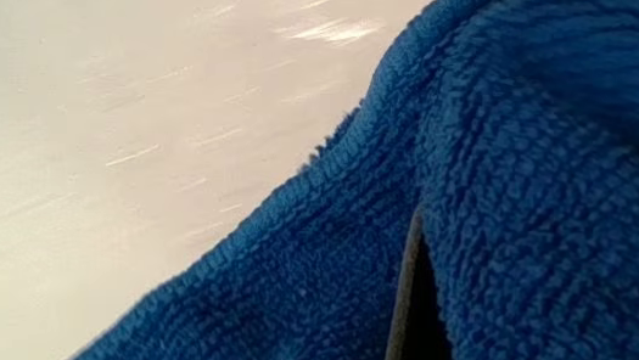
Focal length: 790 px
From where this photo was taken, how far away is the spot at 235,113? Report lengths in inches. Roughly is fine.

7 in

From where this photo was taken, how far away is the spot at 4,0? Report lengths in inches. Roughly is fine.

7 in

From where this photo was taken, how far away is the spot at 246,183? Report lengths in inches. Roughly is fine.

7 in

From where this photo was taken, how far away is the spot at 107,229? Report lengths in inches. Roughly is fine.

7 in

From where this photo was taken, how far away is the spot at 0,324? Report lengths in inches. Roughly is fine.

7 in

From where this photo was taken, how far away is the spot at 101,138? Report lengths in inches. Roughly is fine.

7 in

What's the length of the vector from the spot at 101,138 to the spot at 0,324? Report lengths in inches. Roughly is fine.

2 in

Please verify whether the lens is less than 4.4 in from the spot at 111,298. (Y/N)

N

